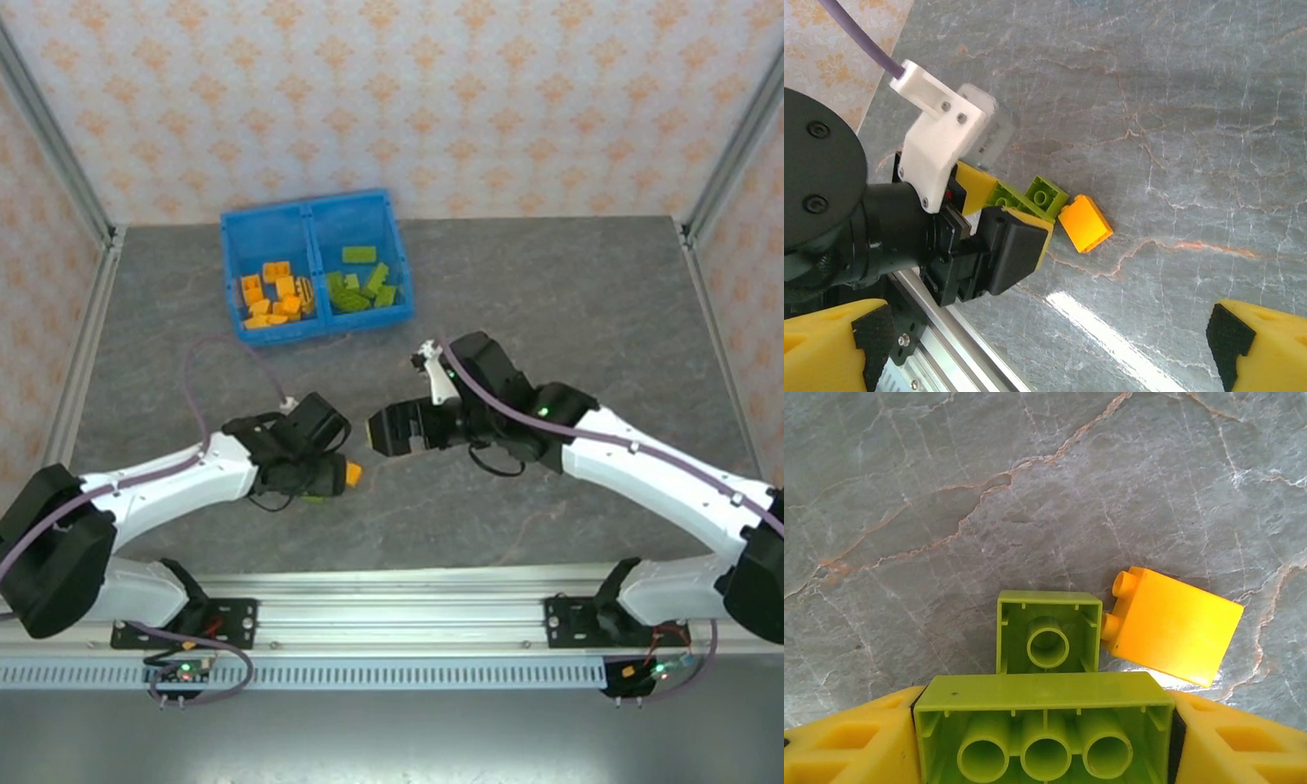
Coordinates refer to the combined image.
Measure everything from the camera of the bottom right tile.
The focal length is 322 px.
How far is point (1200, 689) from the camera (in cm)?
12.9
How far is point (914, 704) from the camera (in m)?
0.080
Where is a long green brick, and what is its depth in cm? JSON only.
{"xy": [1042, 696], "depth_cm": 7.8}
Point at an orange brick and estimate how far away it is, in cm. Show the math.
Pixel: (1175, 625)
Edge pixels: (1114, 606), (1227, 648)
Apparent span = sqrt((1227 - 1114)**2 + (648 - 606)**2) = 121 px
Actual span ~ 4.1 cm
Depth = focal length * actual span / apparent span = 322 * 4.1 / 121 = 10.9 cm
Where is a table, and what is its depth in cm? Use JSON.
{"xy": [906, 515], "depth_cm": 11.2}
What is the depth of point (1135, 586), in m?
0.107
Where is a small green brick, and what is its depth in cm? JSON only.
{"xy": [1048, 633], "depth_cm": 10.5}
